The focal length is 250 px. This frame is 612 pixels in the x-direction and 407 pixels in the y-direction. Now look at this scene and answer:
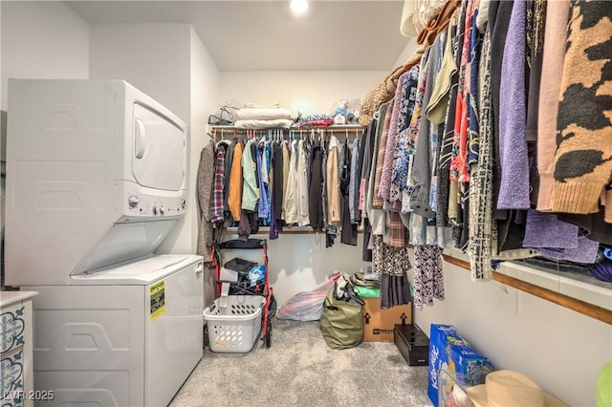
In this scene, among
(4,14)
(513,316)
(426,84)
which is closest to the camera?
(426,84)

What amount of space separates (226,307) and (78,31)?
8.19ft

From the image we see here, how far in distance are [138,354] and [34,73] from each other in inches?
72.2

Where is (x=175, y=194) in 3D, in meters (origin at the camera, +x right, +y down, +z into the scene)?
(-0.93, -0.06, 1.79)

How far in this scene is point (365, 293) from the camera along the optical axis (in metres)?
2.18

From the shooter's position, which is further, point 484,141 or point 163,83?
point 163,83

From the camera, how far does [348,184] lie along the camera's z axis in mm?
2154

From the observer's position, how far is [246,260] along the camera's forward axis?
8.41ft

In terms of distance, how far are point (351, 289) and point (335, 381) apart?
70 cm

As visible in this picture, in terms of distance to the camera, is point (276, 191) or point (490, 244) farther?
point (276, 191)

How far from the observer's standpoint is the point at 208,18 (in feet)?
6.52

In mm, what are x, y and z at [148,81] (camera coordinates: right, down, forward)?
(-1277, -990, 2049)

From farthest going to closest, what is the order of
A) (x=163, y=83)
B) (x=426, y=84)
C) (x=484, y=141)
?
(x=163, y=83)
(x=426, y=84)
(x=484, y=141)

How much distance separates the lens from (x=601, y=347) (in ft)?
2.67

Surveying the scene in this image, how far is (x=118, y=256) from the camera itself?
1.50m

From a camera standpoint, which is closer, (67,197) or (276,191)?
(67,197)

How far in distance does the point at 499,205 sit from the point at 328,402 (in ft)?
5.07

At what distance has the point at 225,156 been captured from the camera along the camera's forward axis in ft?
7.52

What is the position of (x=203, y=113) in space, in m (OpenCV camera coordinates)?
(-0.95, -0.83, 2.32)

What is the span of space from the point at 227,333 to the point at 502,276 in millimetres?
1836

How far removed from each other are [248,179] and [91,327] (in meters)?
1.38

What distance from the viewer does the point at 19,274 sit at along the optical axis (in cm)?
127

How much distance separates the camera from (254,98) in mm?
2764
